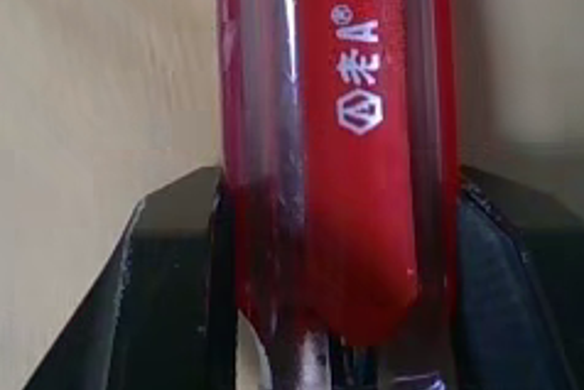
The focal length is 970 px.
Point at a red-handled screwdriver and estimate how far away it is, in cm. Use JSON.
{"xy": [330, 62], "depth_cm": 8.8}
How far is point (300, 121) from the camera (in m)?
0.088
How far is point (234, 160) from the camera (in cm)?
9.3
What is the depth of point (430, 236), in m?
0.088
